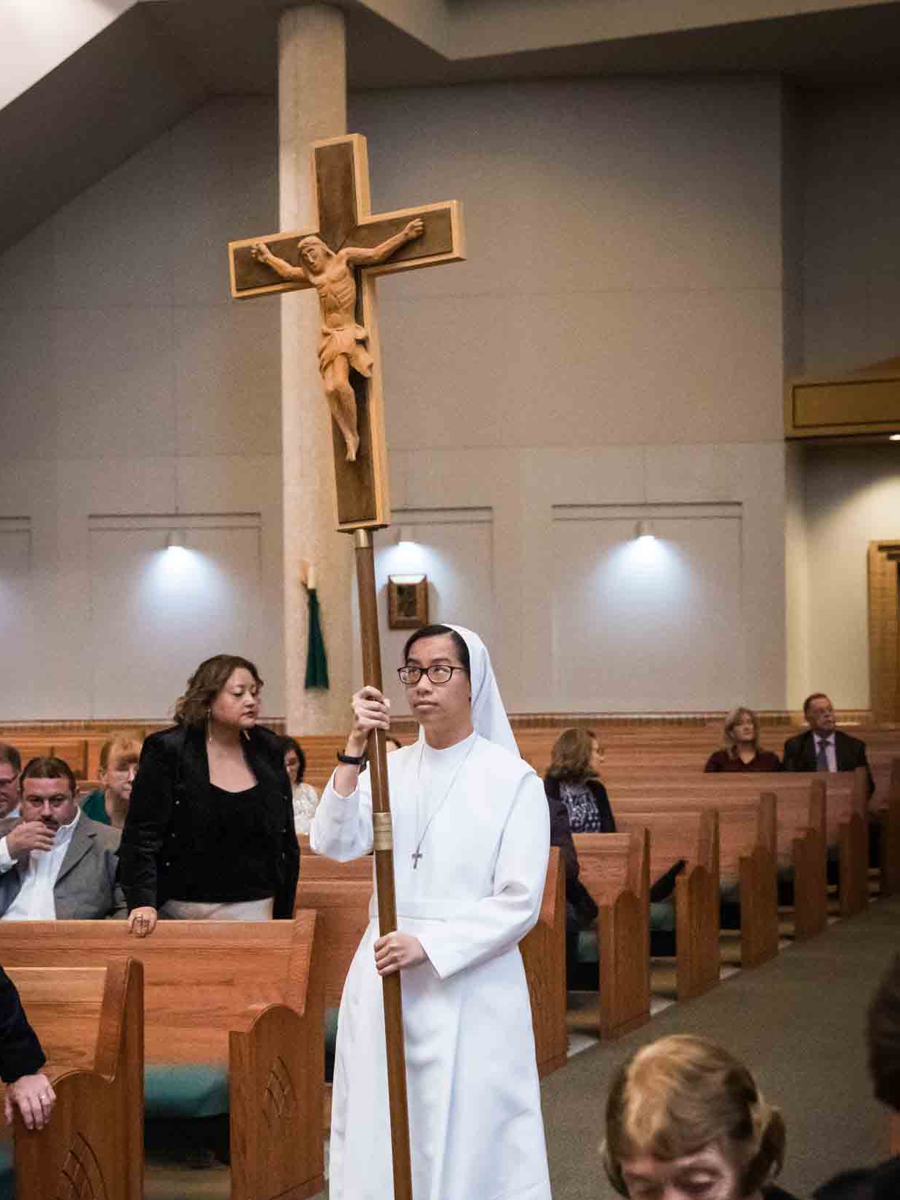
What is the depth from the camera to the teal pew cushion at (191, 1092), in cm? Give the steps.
Opposite edges: (144, 1092), (228, 1092)
Actual span across the line of sight ~ 22.8 cm
Span in the image = 228 - 144 = 84 px
Focal length ~ 1920 px
Distance from the camera = focal length * actual span / span in the image = 1920 * 22.8 / 84 = 521.1 cm
